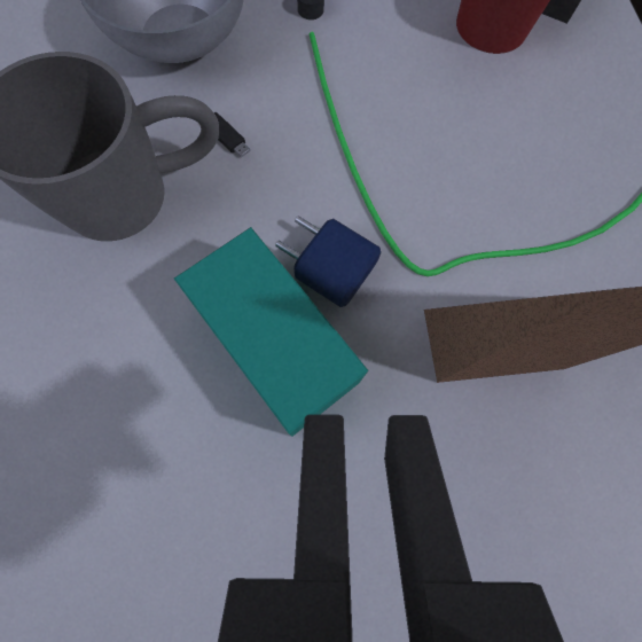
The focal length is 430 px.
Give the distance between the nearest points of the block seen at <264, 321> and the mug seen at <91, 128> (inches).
2.1
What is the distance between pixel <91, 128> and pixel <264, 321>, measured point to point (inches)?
6.4
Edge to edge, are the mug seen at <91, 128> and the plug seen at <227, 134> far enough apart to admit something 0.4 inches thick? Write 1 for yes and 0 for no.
1
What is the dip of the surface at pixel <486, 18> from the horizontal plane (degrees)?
86
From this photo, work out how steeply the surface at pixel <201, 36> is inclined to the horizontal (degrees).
82
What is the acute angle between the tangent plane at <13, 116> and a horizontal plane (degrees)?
87
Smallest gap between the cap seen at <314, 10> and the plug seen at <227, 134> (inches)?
4.0
